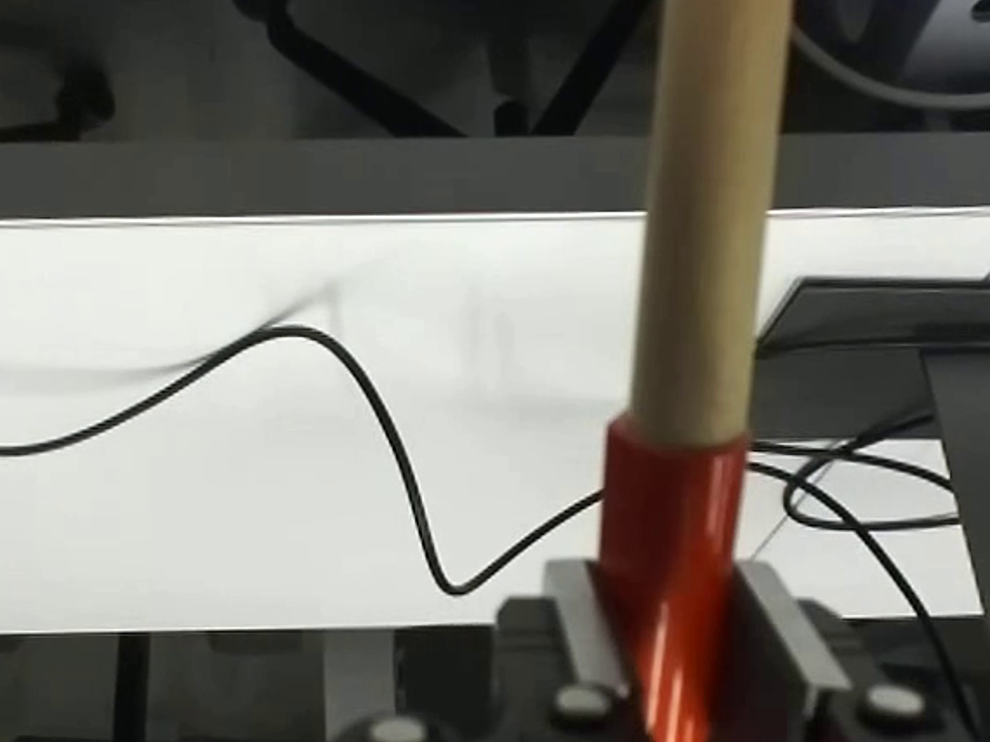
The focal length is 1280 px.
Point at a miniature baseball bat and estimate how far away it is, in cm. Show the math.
Location: (714, 167)
Edge pixels: (637, 312), (755, 325)
Apparent size = sqrt((755 - 637)**2 + (325 - 312)**2) = 119 px
Physical size ~ 1.4 cm
Depth = focal length * physical size / apparent size = 1280 * 1.4 / 119 = 15.1 cm
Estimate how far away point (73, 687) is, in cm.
459.7
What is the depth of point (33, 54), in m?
1.521
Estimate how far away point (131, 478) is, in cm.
83.9
